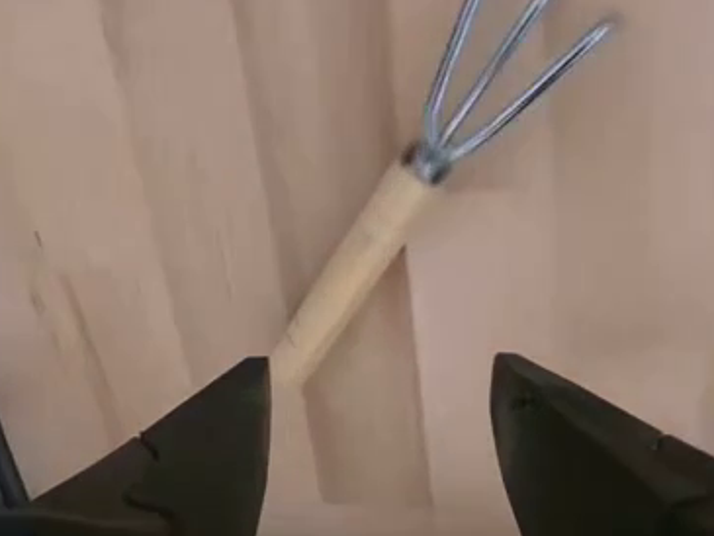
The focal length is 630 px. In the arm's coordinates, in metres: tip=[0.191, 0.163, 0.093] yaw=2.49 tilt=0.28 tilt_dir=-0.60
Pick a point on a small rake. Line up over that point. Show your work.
Small rake: at (388, 229)
Where the gripper would land: (449, 217)
Gap right in the image: about -0.018 m
Gap up in the image: about -0.001 m
Image right, in the arm's axes = (cos(yaw), sin(yaw)) = (cos(2.49), sin(2.49)) = (-0.795, 0.606)
Image up, in the arm's axes = (-sin(yaw), cos(yaw)) = (-0.606, -0.795)
Move = gap right * image right + gap up * image up = -0.018 * (-0.795, 0.606) + (-0.001) * (-0.606, -0.795) = (0.015, -0.010) m
Goal = tip + move = (0.191, 0.163) + (0.015, -0.010) = (0.206, 0.153) m
Distance to move = sqrt(0.015^2 + (-0.010)^2) = 0.018 m
Lined up already (within 0.02 m)? 0.018 < 0.02, so yes
